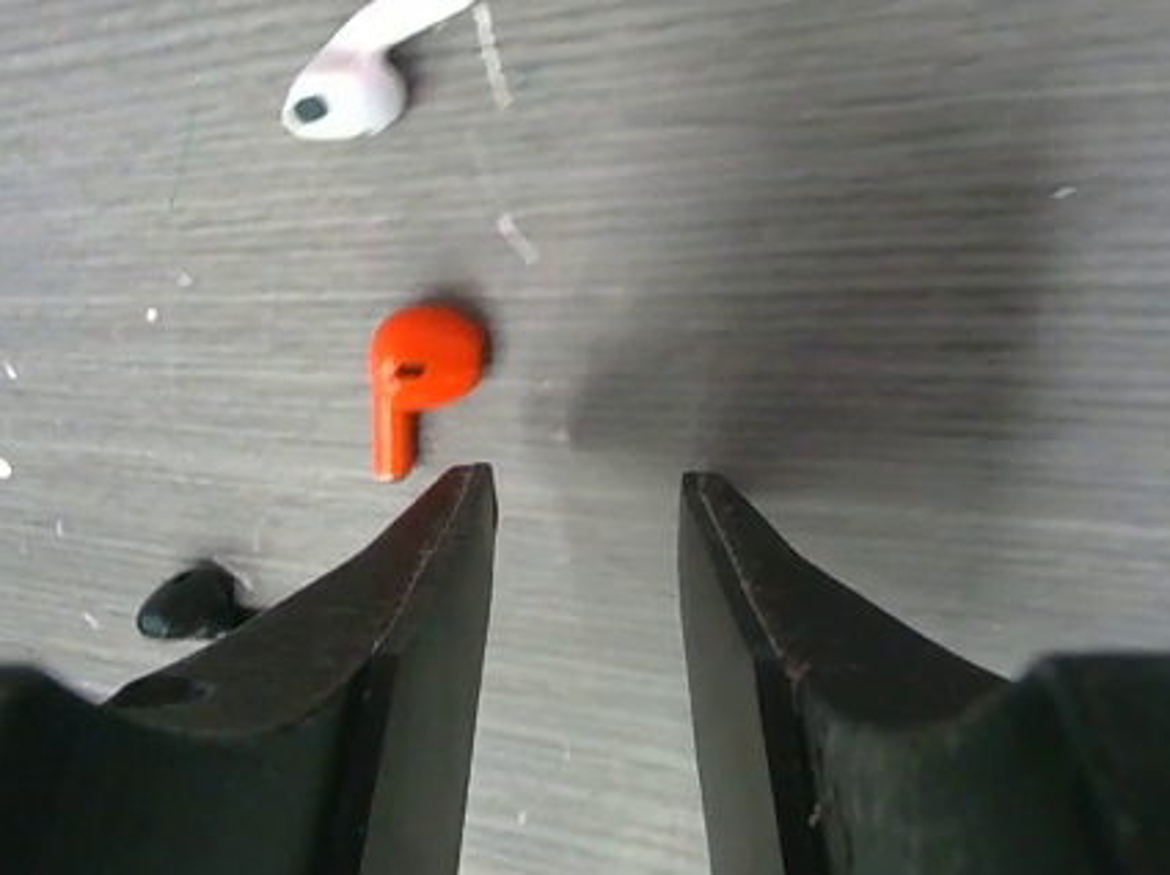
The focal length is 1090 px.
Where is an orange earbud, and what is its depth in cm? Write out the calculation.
Location: (428, 350)
Opposite edges: (373, 393), (469, 393)
Span in pixels = 469 - 373 = 96 px
Actual span ≈ 1.4 cm
Distance = focal length × actual span / span in pixels = 1090 × 1.4 / 96 = 15.9 cm
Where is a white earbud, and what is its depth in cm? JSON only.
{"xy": [348, 92], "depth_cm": 14.2}
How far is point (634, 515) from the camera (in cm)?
16.1
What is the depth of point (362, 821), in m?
0.067
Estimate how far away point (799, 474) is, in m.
0.147
